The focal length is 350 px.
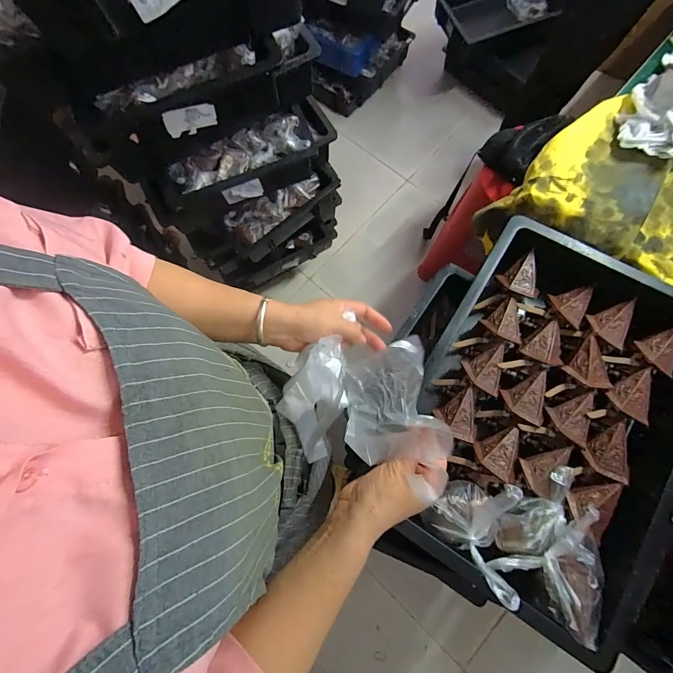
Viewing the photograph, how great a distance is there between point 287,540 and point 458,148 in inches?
62.81

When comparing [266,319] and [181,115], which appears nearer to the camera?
[266,319]

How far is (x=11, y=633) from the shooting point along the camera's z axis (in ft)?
0.448

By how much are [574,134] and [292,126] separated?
51.3 cm

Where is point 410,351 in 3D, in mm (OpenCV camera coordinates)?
(71, 14, 339)

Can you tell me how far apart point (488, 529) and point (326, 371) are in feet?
0.856

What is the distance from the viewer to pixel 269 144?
731 mm

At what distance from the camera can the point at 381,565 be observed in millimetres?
1117

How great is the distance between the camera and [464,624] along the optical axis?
990 millimetres

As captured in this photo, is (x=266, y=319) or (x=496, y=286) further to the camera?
(x=496, y=286)

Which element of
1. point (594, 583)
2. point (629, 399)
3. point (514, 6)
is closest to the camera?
point (594, 583)

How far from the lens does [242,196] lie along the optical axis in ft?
2.426

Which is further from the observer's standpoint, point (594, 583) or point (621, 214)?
point (621, 214)

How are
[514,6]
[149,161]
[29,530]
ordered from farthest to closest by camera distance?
1. [514,6]
2. [149,161]
3. [29,530]

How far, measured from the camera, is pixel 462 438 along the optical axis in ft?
1.532

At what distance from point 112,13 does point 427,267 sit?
1093 millimetres

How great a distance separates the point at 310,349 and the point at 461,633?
3.514ft

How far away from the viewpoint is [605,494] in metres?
0.428

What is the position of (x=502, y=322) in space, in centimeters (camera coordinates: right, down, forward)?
(23.6, -2.0, 50.1)

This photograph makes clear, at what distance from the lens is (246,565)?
212 millimetres

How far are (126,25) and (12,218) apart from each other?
349 mm

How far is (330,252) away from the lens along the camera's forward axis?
1.481 meters

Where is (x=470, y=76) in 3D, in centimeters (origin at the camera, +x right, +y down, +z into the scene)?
(55.7, -108.5, 146.8)
